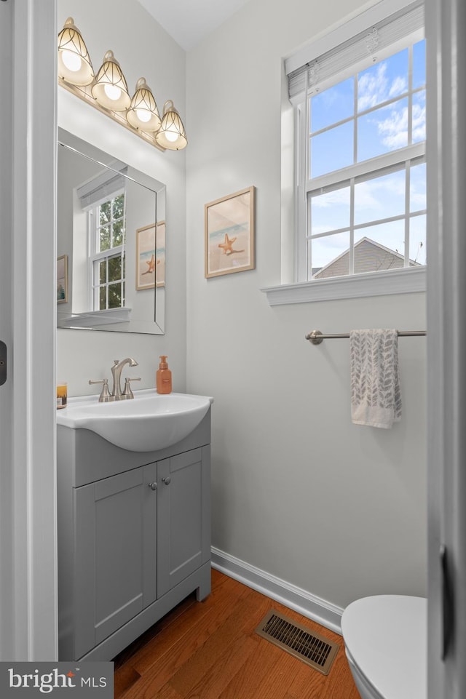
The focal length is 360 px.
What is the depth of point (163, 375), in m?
1.767
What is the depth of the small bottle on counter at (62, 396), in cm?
134.0
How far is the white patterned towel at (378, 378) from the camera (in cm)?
126.2
